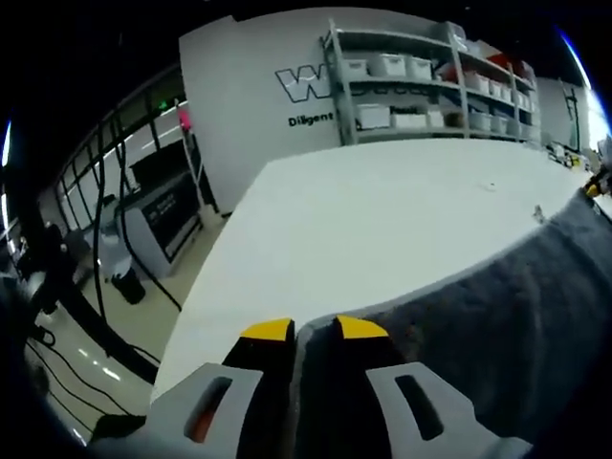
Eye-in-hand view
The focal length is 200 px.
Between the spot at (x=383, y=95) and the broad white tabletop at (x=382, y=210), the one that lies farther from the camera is the spot at (x=383, y=95).
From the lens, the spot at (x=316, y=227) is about 25 cm away.
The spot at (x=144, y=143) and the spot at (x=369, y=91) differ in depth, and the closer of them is the spot at (x=369, y=91).
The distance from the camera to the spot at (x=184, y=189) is 187 cm.
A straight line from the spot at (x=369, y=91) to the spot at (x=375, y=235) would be 257 cm long.
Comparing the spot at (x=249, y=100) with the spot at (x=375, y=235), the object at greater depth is the spot at (x=249, y=100).
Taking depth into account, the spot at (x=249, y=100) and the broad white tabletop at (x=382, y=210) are 236 cm apart.
